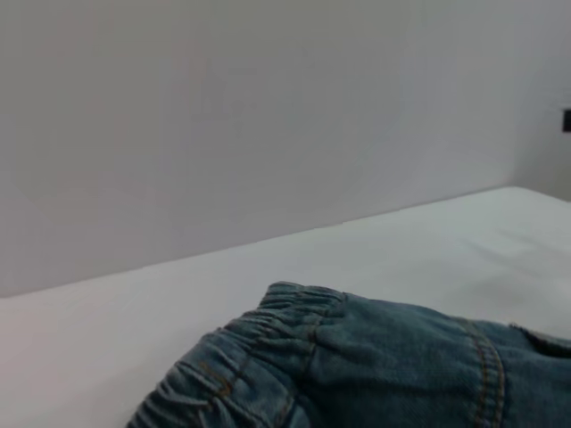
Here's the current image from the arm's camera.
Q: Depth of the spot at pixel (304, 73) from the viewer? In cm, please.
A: 41.7 cm.
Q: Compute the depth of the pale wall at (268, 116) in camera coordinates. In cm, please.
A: 40.8 cm.
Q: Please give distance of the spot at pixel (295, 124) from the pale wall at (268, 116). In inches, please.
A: 1.2 in.
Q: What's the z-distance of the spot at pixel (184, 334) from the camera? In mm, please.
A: 318 mm.
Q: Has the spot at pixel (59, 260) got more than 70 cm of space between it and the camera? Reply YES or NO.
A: NO.
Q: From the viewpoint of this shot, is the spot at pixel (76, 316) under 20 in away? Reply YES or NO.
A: YES.
